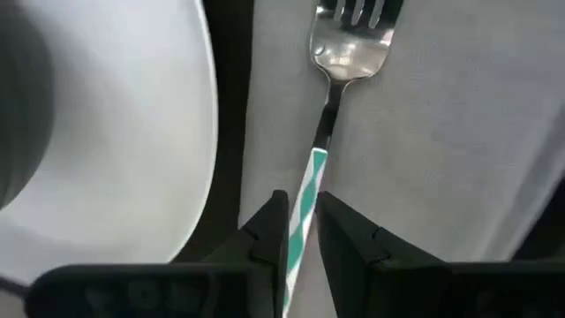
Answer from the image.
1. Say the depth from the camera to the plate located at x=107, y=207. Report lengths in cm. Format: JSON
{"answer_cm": 17.5}
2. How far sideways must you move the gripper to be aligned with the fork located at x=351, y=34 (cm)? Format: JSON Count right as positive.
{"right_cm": 1.5}
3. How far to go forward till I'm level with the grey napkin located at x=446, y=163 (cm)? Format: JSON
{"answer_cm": 1.2}
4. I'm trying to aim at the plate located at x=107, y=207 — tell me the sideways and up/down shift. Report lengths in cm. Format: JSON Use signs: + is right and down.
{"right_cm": -11.7, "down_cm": 3.3}
